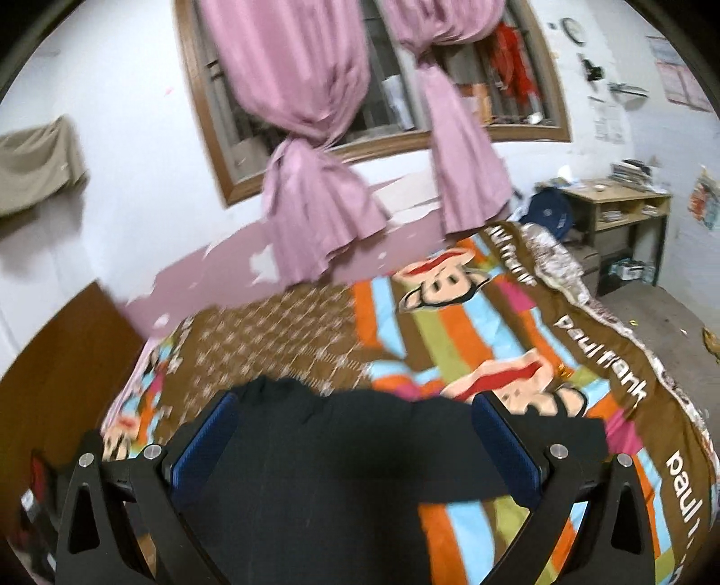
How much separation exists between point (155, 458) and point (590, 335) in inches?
35.39

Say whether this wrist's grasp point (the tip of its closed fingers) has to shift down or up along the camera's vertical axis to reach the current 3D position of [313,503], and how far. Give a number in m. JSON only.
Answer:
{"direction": "down", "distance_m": 0.265}

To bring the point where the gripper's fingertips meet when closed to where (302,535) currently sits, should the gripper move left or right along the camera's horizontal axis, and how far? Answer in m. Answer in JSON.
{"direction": "left", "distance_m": 0.080}

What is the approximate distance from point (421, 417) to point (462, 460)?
10.9cm

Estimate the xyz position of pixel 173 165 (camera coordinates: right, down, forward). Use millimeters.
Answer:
(-772, -630, 861)

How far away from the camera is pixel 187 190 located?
0.934 meters

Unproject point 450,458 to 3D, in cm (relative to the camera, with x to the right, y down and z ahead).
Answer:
(15.8, 24.1, 39.9)

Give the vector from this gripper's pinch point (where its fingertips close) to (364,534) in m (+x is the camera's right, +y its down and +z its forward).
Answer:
(0.012, 0.293, 0.188)

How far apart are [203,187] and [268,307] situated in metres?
0.593

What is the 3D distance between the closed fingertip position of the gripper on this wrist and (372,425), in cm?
38.5

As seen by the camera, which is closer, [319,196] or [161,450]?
[161,450]

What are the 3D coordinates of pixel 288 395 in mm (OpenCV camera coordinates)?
(-141, 171, 555)

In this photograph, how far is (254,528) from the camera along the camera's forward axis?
314 mm

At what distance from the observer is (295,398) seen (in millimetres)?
549

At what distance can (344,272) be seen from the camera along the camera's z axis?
1217 millimetres

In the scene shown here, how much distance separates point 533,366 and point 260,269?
3.622 ft

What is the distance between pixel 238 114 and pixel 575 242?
149.9 cm

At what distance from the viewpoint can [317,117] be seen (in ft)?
2.741

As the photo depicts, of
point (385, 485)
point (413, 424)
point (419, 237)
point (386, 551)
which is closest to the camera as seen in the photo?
point (386, 551)

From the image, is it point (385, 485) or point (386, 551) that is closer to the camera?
point (386, 551)

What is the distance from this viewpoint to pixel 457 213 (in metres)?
1.057

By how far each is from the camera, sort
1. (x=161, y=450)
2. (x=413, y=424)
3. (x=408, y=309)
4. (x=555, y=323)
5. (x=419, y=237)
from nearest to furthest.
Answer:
(x=161, y=450) < (x=413, y=424) < (x=555, y=323) < (x=408, y=309) < (x=419, y=237)

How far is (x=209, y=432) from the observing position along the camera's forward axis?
0.267ft

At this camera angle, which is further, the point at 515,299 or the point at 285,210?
the point at 285,210

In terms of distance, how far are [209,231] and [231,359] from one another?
0.601 metres

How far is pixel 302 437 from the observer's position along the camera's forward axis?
19.14 inches

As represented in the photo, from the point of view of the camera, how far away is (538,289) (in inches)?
30.11
